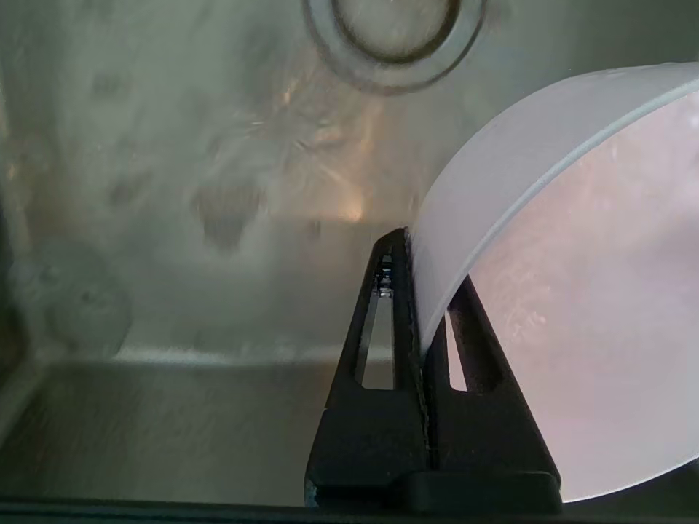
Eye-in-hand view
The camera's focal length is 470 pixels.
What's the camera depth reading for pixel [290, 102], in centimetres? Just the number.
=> 28.6
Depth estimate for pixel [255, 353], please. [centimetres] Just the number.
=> 36.2
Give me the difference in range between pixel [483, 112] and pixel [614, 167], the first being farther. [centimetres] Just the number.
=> 17.4
